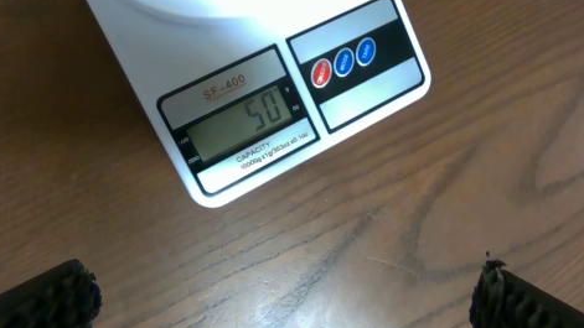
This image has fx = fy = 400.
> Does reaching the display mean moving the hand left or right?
left
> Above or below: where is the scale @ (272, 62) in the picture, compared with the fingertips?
above
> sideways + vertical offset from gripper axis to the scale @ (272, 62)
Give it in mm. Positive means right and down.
(-9, -21)
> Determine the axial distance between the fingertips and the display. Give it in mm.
117
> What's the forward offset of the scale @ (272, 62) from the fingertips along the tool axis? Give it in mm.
135
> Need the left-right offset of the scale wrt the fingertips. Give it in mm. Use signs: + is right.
-9
